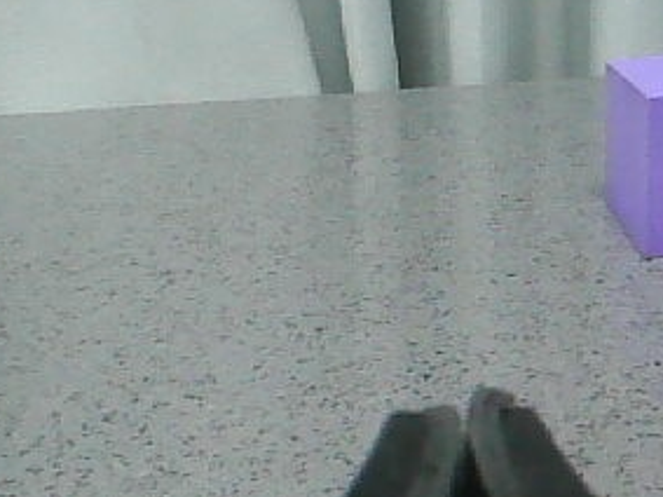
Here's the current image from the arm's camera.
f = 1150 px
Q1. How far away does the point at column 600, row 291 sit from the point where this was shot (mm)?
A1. Maybe 378 millimeters.

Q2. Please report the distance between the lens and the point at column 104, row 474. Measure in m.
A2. It's roughly 0.307 meters from the lens.

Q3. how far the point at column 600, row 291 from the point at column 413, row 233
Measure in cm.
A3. Just about 9.0 centimeters.

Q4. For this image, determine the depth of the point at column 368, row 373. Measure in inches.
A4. It's 13.5 inches away.

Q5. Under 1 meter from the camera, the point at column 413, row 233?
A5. yep

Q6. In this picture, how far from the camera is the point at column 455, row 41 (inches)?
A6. Around 25.9 inches.

